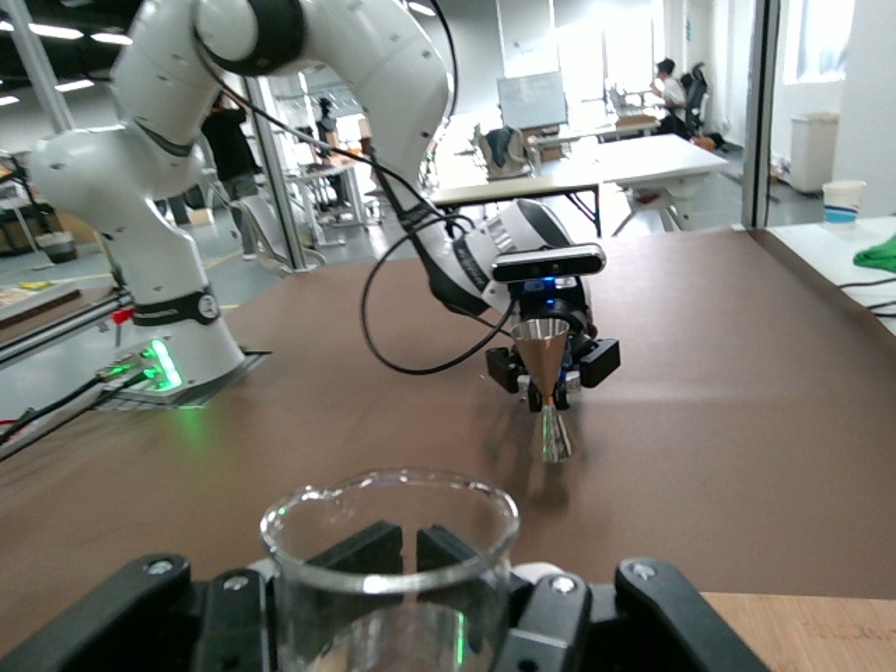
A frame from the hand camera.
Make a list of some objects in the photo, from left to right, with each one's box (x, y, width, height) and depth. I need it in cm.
white table: [769, 217, 127, 118]; 101.1 cm
white paper cup: [823, 181, 44, 44]; 111.2 cm

